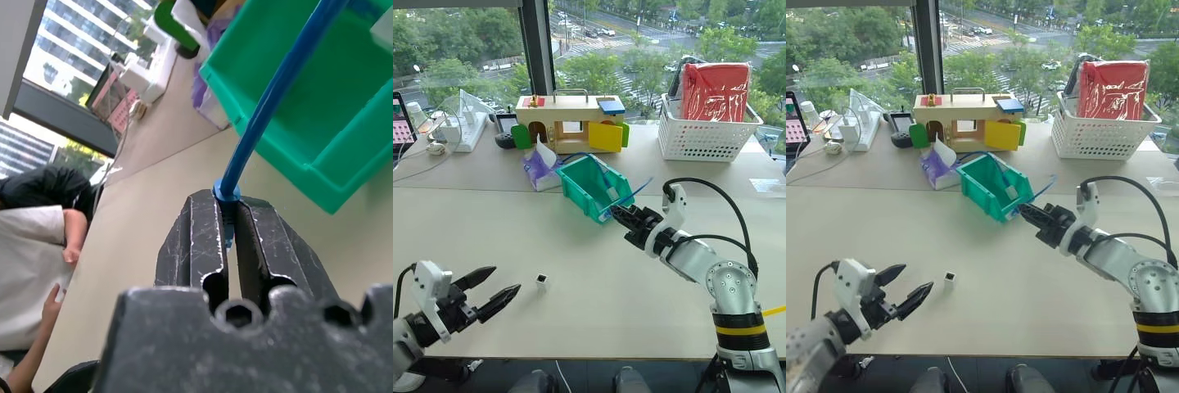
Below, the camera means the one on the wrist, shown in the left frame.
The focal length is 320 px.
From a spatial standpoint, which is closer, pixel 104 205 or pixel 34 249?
pixel 104 205

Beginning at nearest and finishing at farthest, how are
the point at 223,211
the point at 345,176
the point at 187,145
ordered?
the point at 223,211 → the point at 345,176 → the point at 187,145

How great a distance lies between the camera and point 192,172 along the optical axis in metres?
0.40

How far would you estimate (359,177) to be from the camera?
0.546 ft

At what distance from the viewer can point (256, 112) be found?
0.08 m

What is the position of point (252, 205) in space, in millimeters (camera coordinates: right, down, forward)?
(15, 2, 85)

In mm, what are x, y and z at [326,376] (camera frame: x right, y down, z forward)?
(16, 23, 40)

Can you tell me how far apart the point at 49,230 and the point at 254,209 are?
1.06 metres

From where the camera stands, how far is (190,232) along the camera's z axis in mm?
72

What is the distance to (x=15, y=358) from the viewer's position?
0.90 m

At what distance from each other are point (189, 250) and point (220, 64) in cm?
24.5

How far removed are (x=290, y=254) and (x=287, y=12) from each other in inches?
10.19

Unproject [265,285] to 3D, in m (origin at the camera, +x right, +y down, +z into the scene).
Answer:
(0.014, 0.017, 0.063)

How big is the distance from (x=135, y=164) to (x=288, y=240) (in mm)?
590

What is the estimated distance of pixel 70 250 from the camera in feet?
3.22

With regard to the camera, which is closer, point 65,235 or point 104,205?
point 104,205

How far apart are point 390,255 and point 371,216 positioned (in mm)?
25

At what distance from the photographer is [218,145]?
372 millimetres

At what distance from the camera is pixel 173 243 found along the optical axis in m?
0.07

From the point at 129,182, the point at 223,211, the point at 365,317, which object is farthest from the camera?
the point at 129,182

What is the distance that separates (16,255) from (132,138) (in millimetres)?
567

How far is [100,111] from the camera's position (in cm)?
105.8

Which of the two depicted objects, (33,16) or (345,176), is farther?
(33,16)
